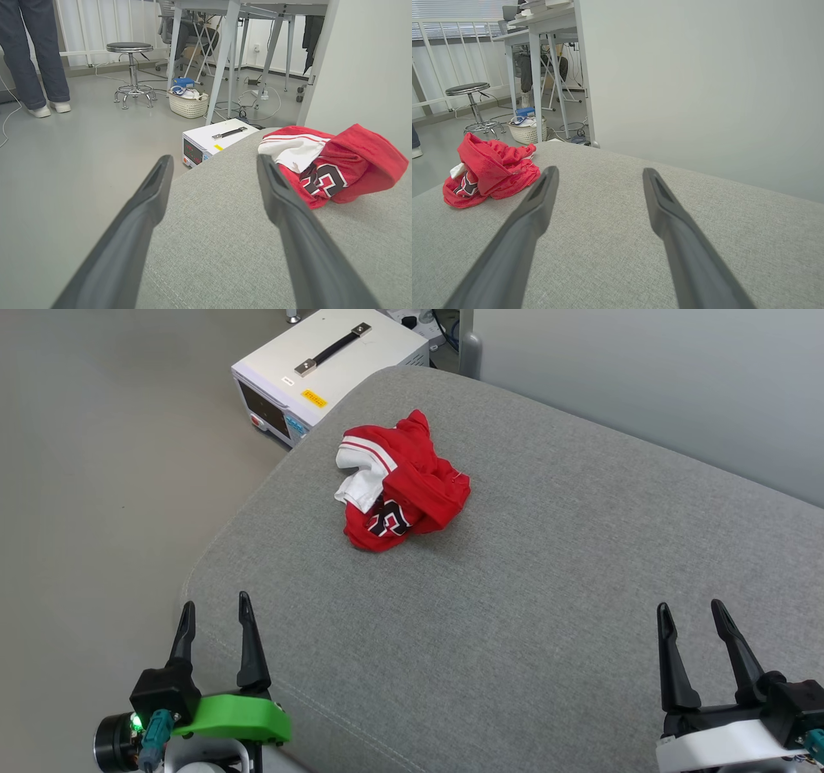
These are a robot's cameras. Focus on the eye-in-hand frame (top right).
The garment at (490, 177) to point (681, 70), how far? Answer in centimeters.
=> 51.3 centimeters
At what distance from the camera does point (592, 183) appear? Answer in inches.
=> 14.6 inches
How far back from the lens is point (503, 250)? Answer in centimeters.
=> 6.0 centimeters
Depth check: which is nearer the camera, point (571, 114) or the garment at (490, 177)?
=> The garment at (490, 177)
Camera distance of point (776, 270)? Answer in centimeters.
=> 22.3 centimeters
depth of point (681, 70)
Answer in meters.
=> 0.566 meters
